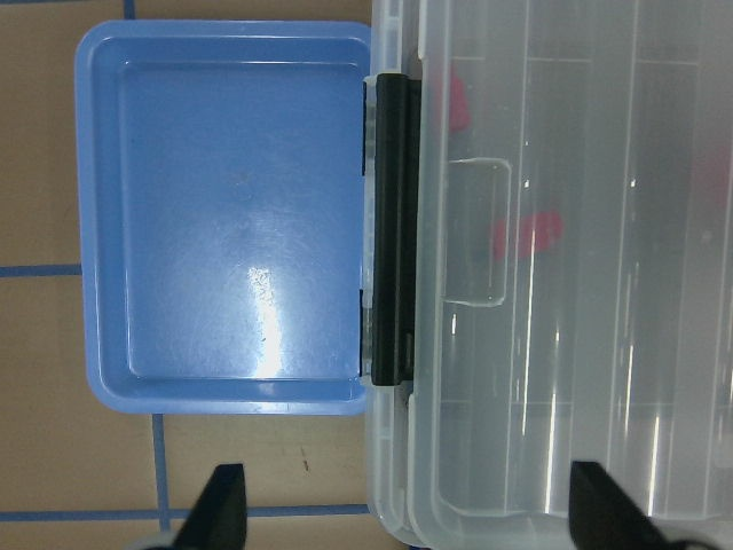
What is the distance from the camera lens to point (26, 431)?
50.1 cm

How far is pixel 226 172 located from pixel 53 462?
0.323 m

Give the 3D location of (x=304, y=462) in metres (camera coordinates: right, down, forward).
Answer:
(-0.064, 0.178, 0.502)

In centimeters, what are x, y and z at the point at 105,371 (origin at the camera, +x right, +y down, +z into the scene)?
(-23.6, 8.7, 47.1)

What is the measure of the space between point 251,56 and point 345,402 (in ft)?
1.033

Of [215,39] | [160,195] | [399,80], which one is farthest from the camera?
[160,195]

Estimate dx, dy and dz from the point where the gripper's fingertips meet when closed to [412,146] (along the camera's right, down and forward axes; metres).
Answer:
(0.012, -0.133, 0.147)

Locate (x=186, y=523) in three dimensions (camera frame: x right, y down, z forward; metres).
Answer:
(-0.040, 0.053, 0.113)

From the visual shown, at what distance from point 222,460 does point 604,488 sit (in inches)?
17.36

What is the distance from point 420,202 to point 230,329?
255mm

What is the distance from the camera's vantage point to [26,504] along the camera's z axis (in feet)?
1.667

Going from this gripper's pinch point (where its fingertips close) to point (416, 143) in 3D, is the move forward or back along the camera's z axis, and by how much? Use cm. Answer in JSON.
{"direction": "forward", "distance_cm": 14.7}

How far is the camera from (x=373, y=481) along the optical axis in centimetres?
32.5

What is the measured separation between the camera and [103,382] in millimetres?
468

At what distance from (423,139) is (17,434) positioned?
18.69 inches

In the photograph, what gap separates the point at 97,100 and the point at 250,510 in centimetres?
39.7

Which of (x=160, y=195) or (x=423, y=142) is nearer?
(x=423, y=142)

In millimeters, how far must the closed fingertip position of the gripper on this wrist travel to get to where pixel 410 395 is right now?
163

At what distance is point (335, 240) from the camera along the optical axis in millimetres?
479

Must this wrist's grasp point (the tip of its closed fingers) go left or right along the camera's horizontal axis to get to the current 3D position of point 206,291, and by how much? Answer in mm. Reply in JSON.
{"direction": "left", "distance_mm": 162}

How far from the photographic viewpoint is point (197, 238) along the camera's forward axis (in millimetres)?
480

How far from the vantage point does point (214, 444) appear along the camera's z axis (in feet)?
1.641

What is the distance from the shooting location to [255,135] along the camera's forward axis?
1.546 ft

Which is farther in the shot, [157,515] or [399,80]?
[157,515]

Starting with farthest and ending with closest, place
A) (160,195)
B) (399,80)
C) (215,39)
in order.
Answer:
1. (160,195)
2. (215,39)
3. (399,80)

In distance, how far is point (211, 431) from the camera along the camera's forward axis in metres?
0.499

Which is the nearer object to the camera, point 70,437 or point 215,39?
point 215,39
